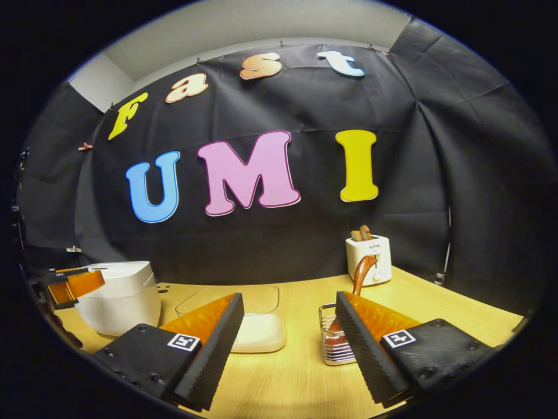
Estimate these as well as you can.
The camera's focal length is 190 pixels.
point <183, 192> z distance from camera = 66 centimetres
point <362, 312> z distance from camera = 10 centimetres
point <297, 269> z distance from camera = 71 centimetres
